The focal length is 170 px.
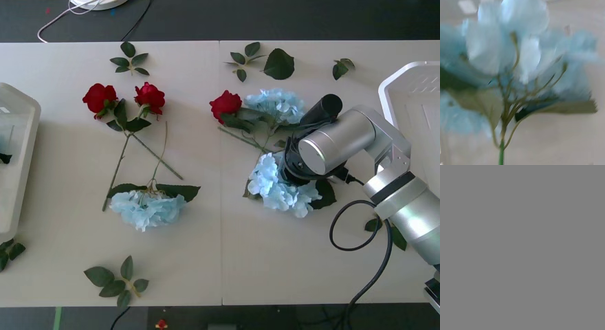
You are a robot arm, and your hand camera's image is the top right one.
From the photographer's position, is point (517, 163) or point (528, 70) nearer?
point (528, 70)

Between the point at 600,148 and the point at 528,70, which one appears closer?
the point at 528,70

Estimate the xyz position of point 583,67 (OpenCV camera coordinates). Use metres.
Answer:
(0.079, -0.019, 0.219)

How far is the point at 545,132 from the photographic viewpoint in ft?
0.702

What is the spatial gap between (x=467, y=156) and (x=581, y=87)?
172 millimetres

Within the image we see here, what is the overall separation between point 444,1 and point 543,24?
0.396 ft

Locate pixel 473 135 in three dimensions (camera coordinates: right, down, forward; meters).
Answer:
(-0.063, 0.069, 0.218)

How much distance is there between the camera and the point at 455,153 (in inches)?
8.55

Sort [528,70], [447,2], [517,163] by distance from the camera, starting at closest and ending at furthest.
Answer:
[528,70]
[447,2]
[517,163]

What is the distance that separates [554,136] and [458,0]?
0.192 metres

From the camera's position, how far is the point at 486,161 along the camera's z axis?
214 mm

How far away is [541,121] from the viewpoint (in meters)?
0.216

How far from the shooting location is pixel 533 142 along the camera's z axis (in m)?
0.213

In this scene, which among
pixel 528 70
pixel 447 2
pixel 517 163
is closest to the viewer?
pixel 528 70

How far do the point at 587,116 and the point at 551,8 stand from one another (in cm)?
14.6

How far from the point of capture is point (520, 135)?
0.706 ft

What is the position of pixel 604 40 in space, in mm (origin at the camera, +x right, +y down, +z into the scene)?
(106, -55, 220)

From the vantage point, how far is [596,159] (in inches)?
8.14

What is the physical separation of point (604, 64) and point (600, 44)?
2.6 centimetres

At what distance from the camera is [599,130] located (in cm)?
21.0

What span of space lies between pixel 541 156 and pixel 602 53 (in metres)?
0.154

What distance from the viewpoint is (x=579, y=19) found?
0.735ft

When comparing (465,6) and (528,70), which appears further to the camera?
(465,6)
